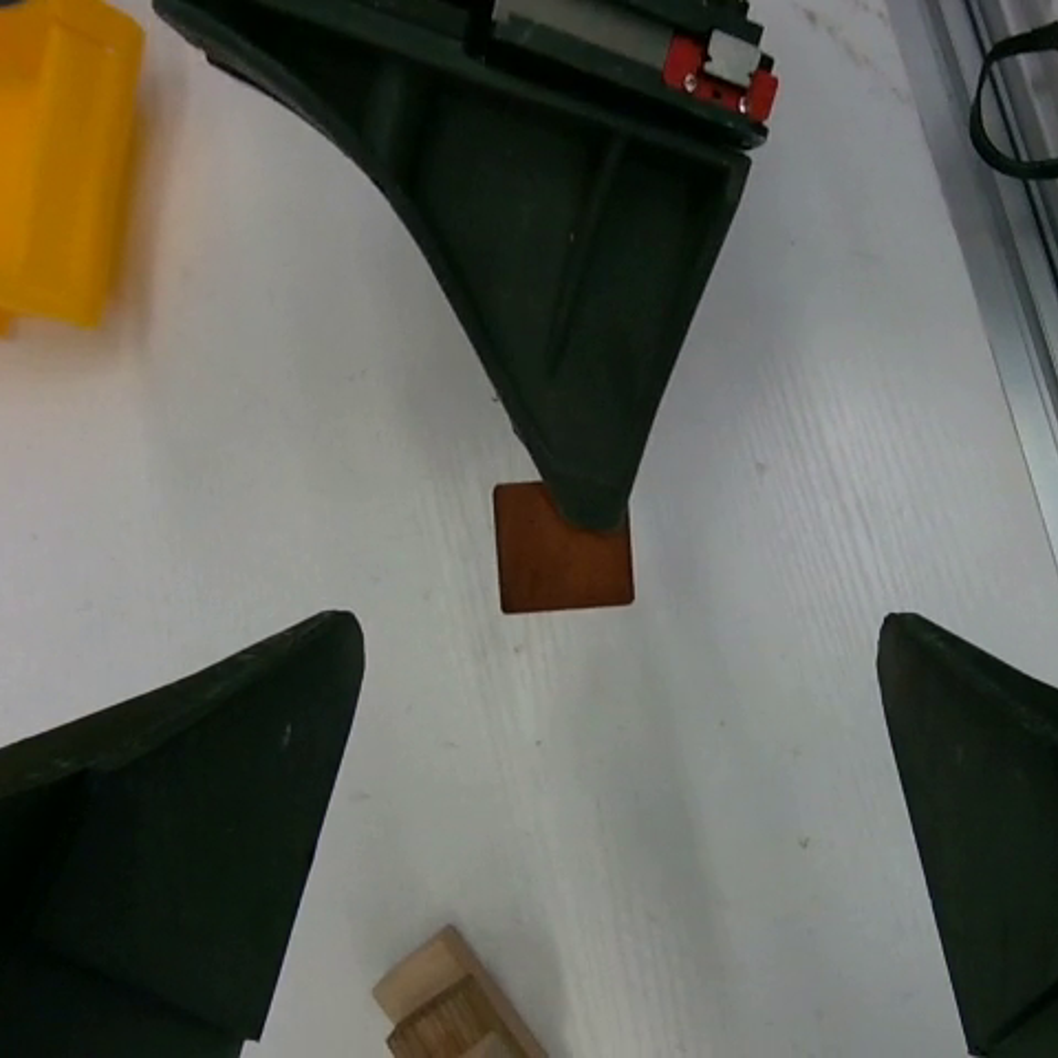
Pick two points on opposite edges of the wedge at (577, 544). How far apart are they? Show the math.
Actual size ≈ 3.1 cm
Opposite edges: (496, 550), (628, 541)
Apparent size = √((628 - 496)² + (550 - 541)²) = 132 px
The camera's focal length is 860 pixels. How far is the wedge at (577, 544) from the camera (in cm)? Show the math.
Depth = focal length · actual size / apparent size = 860 · 3.1 / 132 = 20.2 cm
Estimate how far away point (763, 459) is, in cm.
33.0
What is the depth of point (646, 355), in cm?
18.7
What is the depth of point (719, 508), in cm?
32.8
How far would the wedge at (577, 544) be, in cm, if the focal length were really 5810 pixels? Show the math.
Depth = focal length · actual size / apparent size = 5810 · 3.1 / 132 = 136.4 cm
